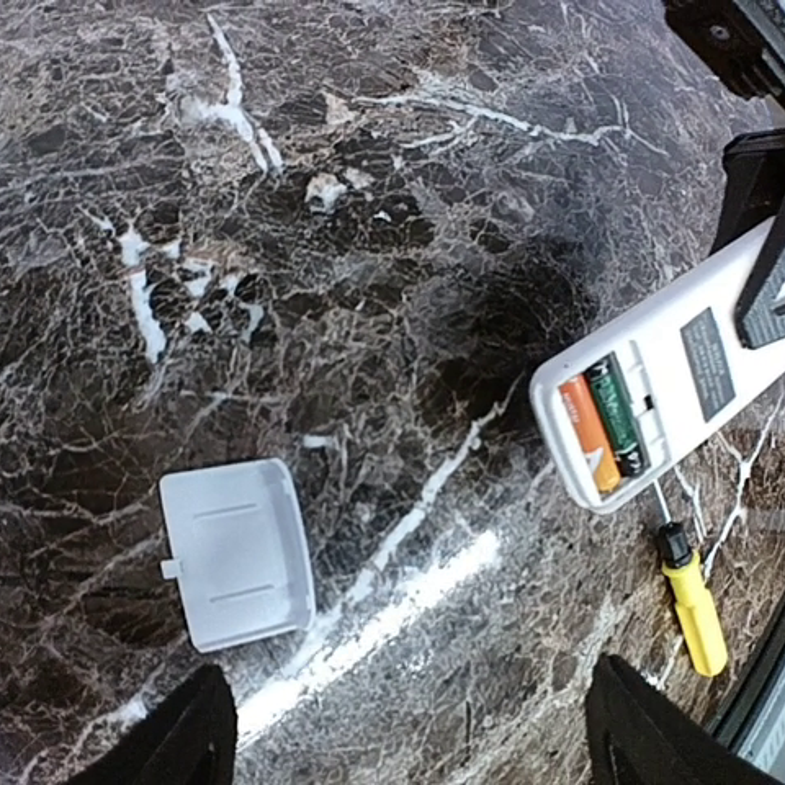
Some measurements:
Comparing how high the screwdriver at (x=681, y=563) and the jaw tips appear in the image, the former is higher.
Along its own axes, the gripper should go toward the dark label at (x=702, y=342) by 9 centimetres right and 4 centimetres up.
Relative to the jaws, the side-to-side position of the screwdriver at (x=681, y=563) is 13 centimetres right.
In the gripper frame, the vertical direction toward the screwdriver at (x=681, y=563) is down.
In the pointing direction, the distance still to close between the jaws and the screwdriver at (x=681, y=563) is 12 centimetres.
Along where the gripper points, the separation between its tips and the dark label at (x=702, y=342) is 9 centimetres.
